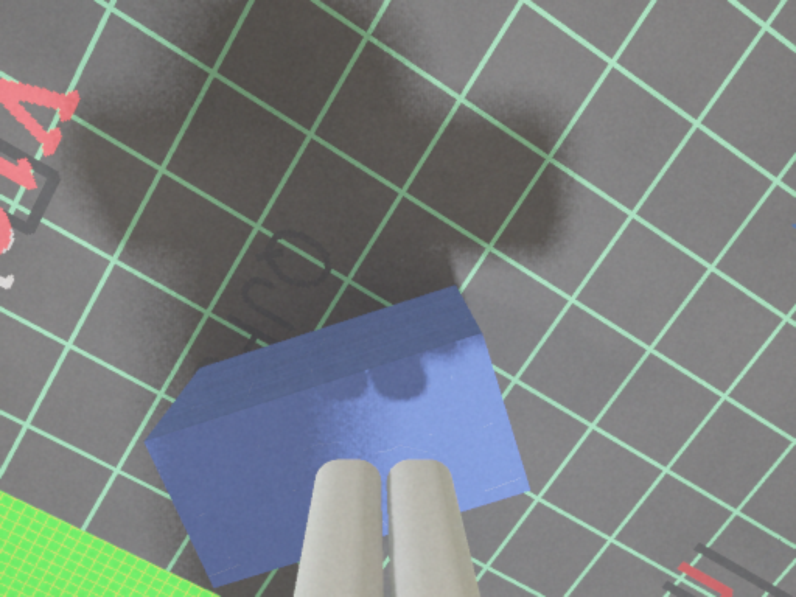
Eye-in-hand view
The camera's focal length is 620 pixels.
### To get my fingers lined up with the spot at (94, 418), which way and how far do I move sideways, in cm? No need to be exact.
My estimate is 10 centimeters left.

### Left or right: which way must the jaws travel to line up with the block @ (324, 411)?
It's left for the block @ (324, 411).

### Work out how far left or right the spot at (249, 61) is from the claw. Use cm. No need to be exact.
Looks like 4 centimeters left.

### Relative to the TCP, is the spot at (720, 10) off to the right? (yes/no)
Yes.

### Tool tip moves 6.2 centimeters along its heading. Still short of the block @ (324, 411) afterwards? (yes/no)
No.

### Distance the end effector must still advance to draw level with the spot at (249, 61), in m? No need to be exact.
0.08 meters or so.

